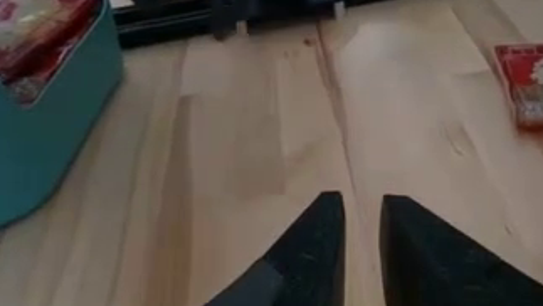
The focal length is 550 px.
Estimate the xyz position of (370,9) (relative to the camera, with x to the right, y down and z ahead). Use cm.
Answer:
(10.7, -15.5, 57.3)

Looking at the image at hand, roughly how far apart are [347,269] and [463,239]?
251 mm

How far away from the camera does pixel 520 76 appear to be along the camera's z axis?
41.0 centimetres

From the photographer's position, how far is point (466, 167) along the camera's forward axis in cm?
37.0

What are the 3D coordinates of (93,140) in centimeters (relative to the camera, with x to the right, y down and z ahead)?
(-15.3, -1.1, 48.5)

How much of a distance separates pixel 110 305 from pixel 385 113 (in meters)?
0.243

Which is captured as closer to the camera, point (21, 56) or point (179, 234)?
point (179, 234)

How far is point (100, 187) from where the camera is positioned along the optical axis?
0.434 m

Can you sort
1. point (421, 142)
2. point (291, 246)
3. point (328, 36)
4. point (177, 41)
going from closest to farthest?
point (291, 246) → point (421, 142) → point (328, 36) → point (177, 41)

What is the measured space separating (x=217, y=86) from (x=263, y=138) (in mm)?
100

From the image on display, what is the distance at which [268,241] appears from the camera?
1.173 feet

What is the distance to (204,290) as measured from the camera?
339mm

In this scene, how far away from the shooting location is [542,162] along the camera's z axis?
0.358m

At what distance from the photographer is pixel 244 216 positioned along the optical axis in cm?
37.9

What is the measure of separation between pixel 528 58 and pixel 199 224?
29.1cm

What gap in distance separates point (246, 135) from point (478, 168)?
0.184m

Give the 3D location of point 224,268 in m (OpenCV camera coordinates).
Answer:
(-0.029, 0.072, 0.348)

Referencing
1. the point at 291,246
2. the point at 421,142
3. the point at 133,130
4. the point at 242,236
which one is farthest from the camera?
the point at 133,130

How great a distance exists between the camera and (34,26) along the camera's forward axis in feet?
1.527

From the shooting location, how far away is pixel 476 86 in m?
0.436

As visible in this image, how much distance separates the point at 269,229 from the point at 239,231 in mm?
21

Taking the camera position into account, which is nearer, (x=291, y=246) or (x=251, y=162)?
(x=291, y=246)

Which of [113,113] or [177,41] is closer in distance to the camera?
[113,113]
